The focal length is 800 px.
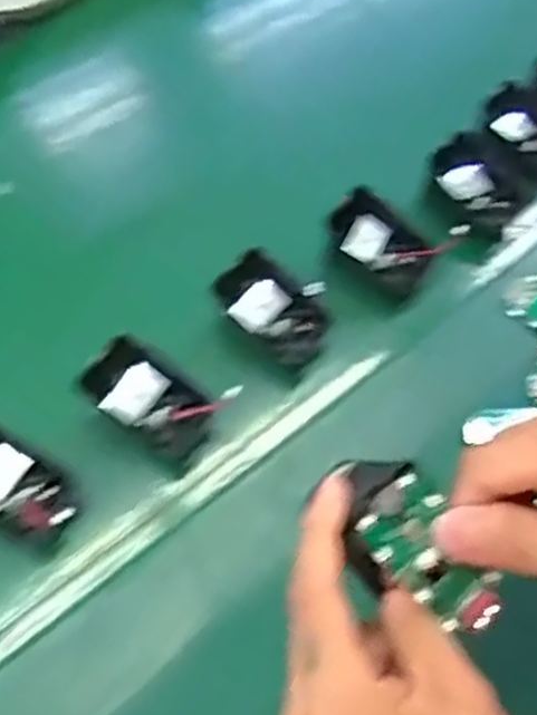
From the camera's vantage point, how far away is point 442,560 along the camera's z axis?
30.4 cm

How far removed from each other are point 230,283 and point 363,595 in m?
0.22

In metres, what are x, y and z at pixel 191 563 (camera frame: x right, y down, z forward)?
(-0.040, 0.108, 0.439)

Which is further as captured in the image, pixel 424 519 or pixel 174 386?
pixel 174 386

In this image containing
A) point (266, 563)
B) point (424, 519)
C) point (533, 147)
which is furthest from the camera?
point (533, 147)

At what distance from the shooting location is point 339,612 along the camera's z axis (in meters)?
0.28

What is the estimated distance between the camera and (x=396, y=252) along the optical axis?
49.5 centimetres

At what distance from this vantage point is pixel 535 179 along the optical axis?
541mm

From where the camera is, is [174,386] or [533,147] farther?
[533,147]

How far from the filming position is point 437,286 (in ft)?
1.62

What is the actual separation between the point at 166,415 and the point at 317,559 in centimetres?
18.7

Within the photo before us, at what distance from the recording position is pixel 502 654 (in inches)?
15.86

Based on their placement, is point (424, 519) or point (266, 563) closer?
point (424, 519)

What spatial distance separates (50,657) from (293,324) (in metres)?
0.21

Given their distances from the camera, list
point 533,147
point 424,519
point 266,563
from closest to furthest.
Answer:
point 424,519 < point 266,563 < point 533,147

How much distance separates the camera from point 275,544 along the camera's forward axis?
1.453 ft

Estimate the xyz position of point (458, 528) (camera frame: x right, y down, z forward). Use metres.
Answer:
(0.072, 0.064, 0.303)

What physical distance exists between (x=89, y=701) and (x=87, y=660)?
0.02 meters

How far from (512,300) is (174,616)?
26.8 cm

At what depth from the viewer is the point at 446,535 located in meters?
0.30

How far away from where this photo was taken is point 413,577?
1.002 feet

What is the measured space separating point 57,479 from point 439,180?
0.30m

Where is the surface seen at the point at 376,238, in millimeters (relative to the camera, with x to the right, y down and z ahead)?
(68, -75, 496)
